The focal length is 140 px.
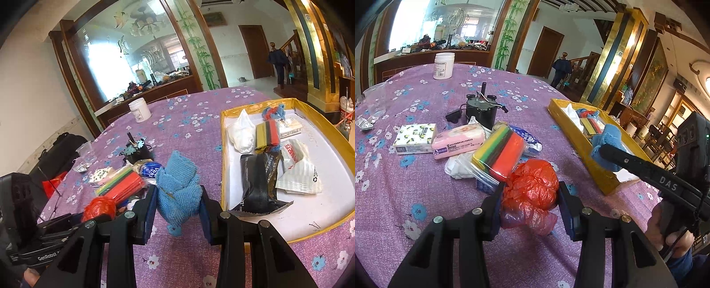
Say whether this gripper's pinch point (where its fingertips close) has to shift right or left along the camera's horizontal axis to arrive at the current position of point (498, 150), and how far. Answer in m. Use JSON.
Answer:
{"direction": "left", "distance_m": 0.037}

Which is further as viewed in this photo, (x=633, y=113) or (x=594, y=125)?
(x=633, y=113)

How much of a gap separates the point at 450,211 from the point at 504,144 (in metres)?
0.103

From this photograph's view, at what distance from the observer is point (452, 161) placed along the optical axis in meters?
0.153

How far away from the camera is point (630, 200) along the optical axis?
0.710 feet

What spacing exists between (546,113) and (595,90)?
204.0cm

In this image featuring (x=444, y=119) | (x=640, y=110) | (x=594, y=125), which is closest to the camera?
(x=444, y=119)

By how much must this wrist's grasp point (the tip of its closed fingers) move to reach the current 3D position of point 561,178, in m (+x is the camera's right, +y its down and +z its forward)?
(0.049, 0.013, 0.085)

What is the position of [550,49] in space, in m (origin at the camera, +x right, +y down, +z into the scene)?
(0.668, -3.696, 4.018)

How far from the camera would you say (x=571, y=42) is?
3.927m

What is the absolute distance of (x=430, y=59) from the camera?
708 millimetres

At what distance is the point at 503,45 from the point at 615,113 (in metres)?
2.239

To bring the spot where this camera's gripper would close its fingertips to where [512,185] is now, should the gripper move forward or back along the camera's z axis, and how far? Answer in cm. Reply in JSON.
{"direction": "back", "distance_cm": 2.6}

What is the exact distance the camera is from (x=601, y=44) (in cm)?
343.6

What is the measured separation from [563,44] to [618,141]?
5588 millimetres

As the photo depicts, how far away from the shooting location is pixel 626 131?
299.7cm

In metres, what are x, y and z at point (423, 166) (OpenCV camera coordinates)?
(-0.154, 0.025, 0.147)

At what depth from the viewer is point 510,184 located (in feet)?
0.356

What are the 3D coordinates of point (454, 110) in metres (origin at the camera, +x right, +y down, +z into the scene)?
(-0.158, -0.079, 0.238)

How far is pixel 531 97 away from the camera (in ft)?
1.544

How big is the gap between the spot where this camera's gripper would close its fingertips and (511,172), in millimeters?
25

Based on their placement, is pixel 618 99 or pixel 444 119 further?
pixel 618 99

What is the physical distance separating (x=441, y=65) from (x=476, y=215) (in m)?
0.557

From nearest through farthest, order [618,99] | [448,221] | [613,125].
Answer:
[448,221] → [613,125] → [618,99]

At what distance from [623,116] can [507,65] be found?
100.65 inches

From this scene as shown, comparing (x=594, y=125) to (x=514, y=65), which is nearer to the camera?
(x=594, y=125)

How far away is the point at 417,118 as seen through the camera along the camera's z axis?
20.7 cm
